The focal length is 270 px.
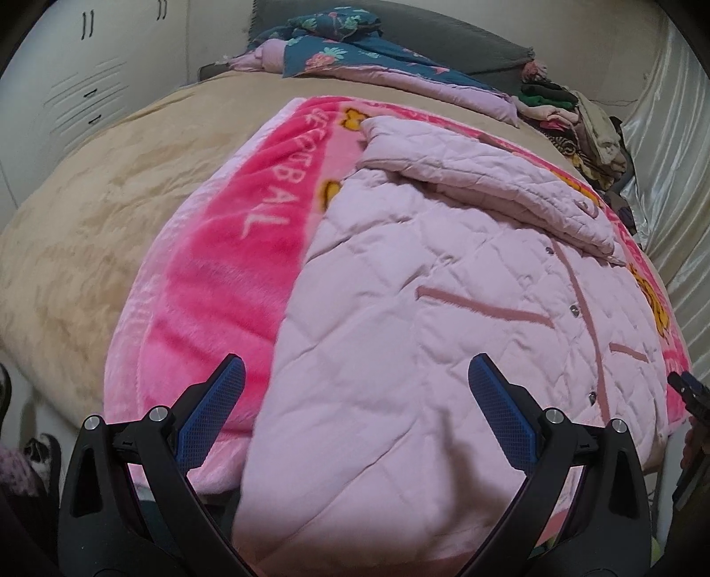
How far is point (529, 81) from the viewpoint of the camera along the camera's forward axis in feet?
4.307

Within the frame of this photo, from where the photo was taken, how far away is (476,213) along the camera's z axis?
299 millimetres

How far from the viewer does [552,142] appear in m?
1.265

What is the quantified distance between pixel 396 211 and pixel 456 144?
190 millimetres

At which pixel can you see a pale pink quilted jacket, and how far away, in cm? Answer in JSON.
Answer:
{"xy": [422, 284], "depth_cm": 20.7}

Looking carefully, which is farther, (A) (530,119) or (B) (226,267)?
(A) (530,119)

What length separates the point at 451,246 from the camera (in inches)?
9.64

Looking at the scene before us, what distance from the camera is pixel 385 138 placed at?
31.6 cm

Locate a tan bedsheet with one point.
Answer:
[89,213]

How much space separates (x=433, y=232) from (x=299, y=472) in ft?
0.745

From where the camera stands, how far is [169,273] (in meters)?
0.211

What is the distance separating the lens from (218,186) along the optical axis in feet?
0.989

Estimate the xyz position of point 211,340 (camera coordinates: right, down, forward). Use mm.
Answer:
(-104, 42, 175)

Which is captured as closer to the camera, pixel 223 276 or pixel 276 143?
pixel 223 276

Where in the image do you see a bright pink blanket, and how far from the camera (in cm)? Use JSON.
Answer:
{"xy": [231, 275], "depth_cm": 21.2}

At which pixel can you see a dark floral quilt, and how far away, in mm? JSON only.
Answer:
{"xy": [346, 48], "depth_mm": 980}

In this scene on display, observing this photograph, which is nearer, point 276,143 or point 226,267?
point 226,267

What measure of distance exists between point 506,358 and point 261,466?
0.170m

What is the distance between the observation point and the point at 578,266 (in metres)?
0.280

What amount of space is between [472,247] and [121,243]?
0.399 metres

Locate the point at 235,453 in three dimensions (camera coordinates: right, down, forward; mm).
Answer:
(-73, 105, 131)
